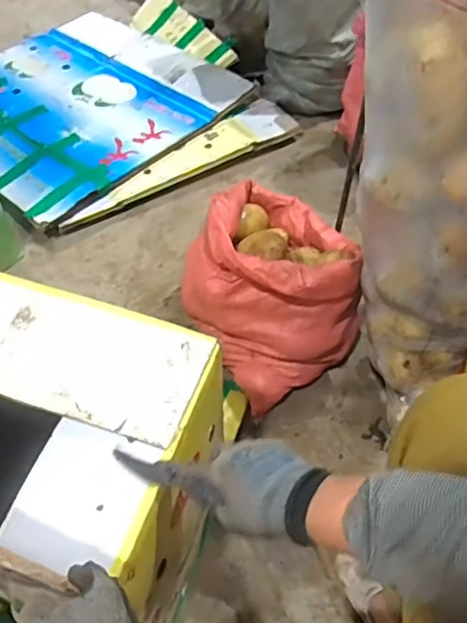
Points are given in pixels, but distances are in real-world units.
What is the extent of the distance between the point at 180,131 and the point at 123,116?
0.160 m

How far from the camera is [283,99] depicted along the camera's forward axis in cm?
151.3

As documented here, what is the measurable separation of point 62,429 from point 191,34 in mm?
1356

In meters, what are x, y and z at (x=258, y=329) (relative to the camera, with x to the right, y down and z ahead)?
(0.041, 0.030, 0.963)

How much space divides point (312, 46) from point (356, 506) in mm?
1248

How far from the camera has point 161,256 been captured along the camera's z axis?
1278 millimetres

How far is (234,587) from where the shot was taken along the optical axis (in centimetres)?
86.1

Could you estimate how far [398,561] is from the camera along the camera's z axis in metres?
0.417

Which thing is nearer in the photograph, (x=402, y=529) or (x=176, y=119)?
(x=402, y=529)

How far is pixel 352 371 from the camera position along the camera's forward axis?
3.609 feet

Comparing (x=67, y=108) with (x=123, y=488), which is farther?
(x=67, y=108)

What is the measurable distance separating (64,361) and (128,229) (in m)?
0.711

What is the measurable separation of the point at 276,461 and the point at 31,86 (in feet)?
4.683

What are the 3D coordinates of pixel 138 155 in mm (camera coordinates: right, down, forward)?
(-222, -363, 1406)

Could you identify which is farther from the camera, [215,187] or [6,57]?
[6,57]

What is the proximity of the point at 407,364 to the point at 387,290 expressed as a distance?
0.471ft

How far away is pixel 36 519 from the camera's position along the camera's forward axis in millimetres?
588

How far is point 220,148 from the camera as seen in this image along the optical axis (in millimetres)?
1427

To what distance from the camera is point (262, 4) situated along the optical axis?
1.459 meters

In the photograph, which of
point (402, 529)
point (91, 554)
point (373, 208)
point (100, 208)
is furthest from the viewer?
point (100, 208)

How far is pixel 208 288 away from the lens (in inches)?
37.24

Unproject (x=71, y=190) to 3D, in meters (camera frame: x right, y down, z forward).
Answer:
(-0.359, -0.268, 1.337)

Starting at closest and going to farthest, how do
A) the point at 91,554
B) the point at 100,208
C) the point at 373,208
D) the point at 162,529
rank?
1. the point at 91,554
2. the point at 162,529
3. the point at 373,208
4. the point at 100,208
